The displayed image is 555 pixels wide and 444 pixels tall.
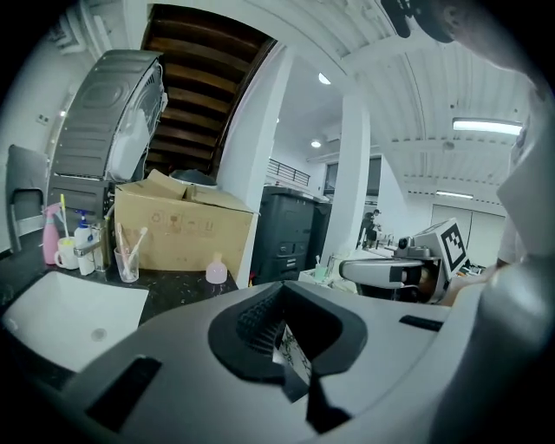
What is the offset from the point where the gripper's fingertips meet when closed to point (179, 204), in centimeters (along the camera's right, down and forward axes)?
(-33.6, -10.4, 26.2)

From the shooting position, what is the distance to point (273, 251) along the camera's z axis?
1.01 meters

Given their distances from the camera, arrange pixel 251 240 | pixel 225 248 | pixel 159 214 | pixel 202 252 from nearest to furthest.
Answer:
pixel 159 214 < pixel 202 252 < pixel 225 248 < pixel 251 240

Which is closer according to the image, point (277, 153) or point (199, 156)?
point (199, 156)

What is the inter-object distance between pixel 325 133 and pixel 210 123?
17.164ft

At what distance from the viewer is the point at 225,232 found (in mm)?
486

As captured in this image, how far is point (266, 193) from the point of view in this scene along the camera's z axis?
3.432ft

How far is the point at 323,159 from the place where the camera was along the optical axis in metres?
6.16

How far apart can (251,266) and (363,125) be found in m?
1.72

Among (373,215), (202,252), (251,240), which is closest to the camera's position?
(202,252)

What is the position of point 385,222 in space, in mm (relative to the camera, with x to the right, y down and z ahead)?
(4495, 120, 4614)

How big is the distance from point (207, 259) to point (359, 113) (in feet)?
5.79

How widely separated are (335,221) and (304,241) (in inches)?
13.59

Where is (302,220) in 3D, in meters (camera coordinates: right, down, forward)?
(0.213, 0.010, 1.158)

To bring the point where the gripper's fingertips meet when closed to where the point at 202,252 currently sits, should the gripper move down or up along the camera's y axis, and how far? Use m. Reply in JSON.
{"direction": "down", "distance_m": 0.075}

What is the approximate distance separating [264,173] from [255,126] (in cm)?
40.3

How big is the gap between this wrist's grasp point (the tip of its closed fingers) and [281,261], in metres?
0.99

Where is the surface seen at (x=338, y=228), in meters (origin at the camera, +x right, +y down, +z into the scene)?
(0.554, 0.082, 1.141)

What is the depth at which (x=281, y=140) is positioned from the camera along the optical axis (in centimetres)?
558.4

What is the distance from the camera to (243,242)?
1.786 ft

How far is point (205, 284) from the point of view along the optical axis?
399 millimetres

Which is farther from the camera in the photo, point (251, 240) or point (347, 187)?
point (347, 187)

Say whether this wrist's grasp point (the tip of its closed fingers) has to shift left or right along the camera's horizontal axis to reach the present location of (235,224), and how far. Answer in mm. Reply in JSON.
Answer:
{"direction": "left", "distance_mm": 175}

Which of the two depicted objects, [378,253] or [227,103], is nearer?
[227,103]

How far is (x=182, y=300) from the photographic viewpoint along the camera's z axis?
291mm

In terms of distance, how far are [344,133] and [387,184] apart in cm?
533.7

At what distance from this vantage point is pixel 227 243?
0.50m
